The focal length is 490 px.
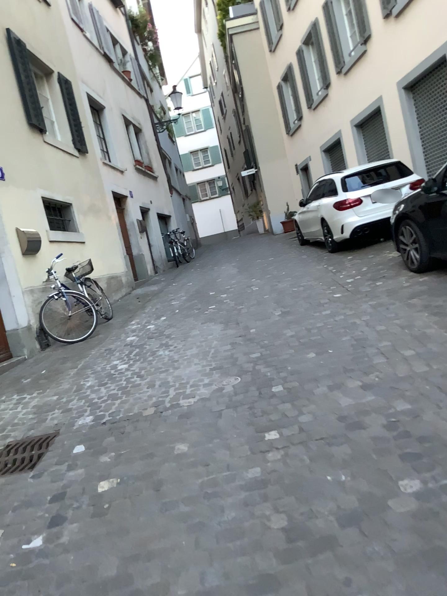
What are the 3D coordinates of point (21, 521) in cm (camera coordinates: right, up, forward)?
(-98, -112, 239)

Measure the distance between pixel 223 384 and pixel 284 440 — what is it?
40.2 inches

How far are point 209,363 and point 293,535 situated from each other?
2.26 meters

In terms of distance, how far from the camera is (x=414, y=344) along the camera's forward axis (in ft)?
11.4

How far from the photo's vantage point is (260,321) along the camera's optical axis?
4.99 meters

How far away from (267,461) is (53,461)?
1343mm

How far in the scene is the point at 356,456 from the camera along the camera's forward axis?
7.52 feet

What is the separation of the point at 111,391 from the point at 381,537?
8.47ft

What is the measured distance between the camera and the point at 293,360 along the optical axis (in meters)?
3.70

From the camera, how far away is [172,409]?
3303mm

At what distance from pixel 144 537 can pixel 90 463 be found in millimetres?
847

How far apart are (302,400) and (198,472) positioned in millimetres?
852

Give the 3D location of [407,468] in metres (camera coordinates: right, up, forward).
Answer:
(0.79, -0.76, 2.11)

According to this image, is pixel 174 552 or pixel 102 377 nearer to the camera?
pixel 174 552

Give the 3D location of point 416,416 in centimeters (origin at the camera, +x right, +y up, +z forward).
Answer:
(99, -63, 250)

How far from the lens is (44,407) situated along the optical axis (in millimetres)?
3863

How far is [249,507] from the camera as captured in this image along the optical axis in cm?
211

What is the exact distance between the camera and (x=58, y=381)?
14.4 feet

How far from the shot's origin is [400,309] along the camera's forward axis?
4.34 meters
